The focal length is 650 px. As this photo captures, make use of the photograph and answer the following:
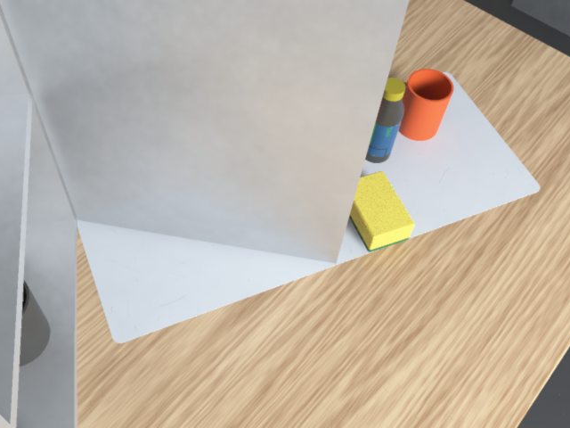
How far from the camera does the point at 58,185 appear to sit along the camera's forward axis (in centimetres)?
77.4

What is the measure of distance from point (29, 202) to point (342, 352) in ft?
1.400

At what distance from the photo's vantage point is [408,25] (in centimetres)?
112.1

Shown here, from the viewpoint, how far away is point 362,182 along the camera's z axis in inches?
34.58

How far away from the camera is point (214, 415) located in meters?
0.730

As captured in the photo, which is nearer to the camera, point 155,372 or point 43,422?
point 43,422

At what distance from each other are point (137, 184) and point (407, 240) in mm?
366

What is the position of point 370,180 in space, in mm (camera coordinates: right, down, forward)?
(116, -45, 881)

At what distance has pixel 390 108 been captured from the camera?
0.860 meters

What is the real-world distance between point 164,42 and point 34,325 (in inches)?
13.52

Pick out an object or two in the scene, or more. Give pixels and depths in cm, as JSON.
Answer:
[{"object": "sponge", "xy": [379, 213], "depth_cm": 85.2}, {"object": "mug", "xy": [421, 110], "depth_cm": 92.4}, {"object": "bottle", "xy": [386, 121], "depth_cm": 87.3}]

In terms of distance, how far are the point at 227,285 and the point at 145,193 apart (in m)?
0.157

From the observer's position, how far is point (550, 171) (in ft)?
3.156

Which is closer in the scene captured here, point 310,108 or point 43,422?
point 310,108

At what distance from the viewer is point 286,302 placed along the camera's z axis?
81.4 centimetres

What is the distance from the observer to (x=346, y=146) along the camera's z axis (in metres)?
0.653

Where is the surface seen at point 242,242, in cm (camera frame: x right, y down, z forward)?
(-5.5, 3.6, 83.7)
